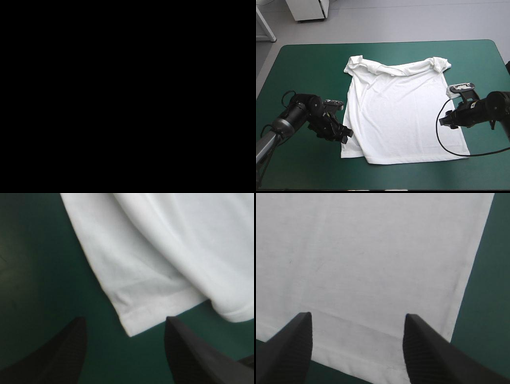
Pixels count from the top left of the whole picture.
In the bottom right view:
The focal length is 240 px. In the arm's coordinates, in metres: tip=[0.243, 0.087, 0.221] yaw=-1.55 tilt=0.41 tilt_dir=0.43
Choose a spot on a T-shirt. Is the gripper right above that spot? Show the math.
T-shirt: at (346, 234)
Where the gripper would land: (377, 299)
Error right in the image ~ -0.037 m
Error up in the image ~ 0.070 m
Image right, in the arm's axes = (cos(yaw), sin(yaw)) = (cos(-1.55), sin(-1.55)) = (0.021, -1.000)
Image up, in the arm's axes = (-sin(yaw), cos(yaw)) = (1.000, 0.021)
Move = error right * image right + error up * image up = -0.037 * (0.021, -1.000) + 0.070 * (1.000, 0.021) = (0.069, 0.038) m
New position = tip + move = (0.243, 0.087) + (0.069, 0.038) = (0.312, 0.125) m
Distance to move = sqrt(0.069**2 + 0.038**2) = 0.079 m
Lined up (within 0.02 m)? 0.079 >= 0.02, so no
